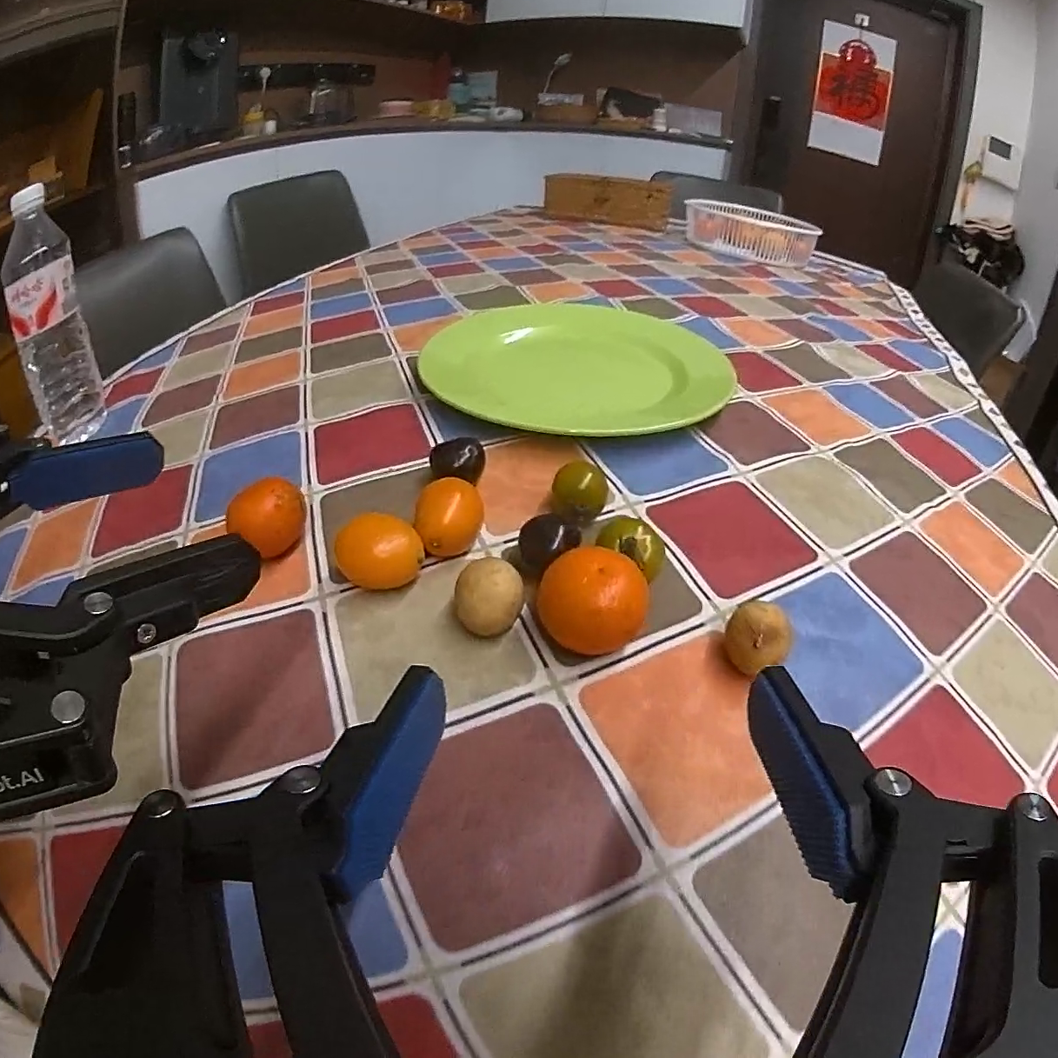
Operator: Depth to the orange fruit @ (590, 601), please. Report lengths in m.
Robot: 0.181 metres
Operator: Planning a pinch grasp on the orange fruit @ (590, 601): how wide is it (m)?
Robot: 0.039 metres
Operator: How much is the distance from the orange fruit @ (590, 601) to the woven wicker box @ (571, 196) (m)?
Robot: 1.019 metres
